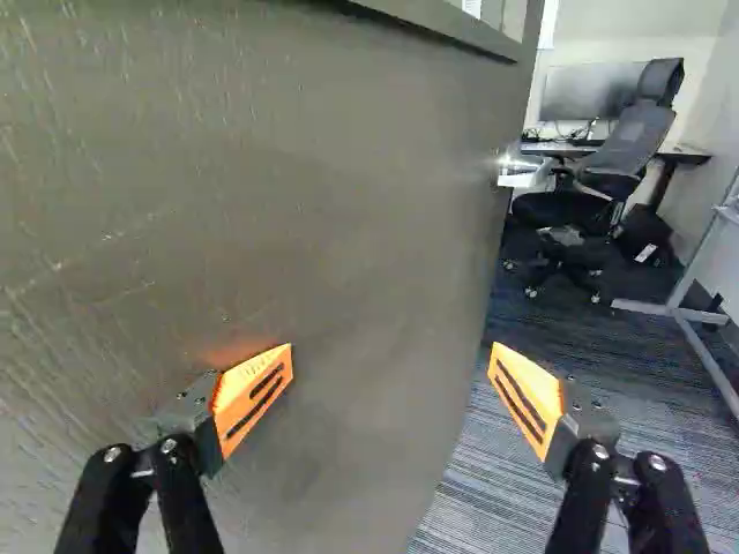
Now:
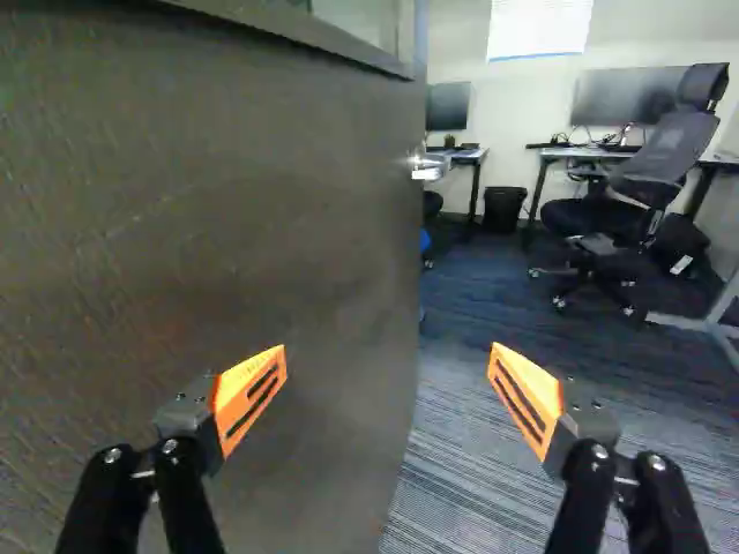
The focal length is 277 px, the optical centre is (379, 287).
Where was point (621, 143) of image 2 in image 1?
[588, 137]
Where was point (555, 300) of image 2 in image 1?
[528, 290]
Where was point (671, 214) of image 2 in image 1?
[635, 204]
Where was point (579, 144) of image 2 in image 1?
[548, 139]
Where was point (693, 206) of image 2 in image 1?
[656, 196]
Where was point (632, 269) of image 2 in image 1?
[598, 259]
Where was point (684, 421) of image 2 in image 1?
[647, 401]
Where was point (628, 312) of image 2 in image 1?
[595, 299]
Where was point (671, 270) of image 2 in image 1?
[636, 259]
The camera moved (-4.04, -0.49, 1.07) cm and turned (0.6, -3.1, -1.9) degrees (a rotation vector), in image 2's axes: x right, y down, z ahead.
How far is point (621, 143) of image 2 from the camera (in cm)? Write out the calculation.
Same point in image 1: (588, 137)
Lens distortion: small
Corrected for the turn = (588, 137) rotated by (-0.6, 3.1, 1.9) degrees = (616, 142)
Disparity in x = 616 - 621 = -5 px, too small to triangulate
Depth by eye ~ 210.5 cm
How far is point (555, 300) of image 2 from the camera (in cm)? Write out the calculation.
Same point in image 1: (528, 290)
Lens distortion: small
Corrected for the turn = (528, 290) rotated by (-0.6, 3.1, 1.9) degrees = (548, 298)
Disparity in x = 548 - 555 = -7 px, too small to triangulate
Depth by eye ~ 171.7 cm
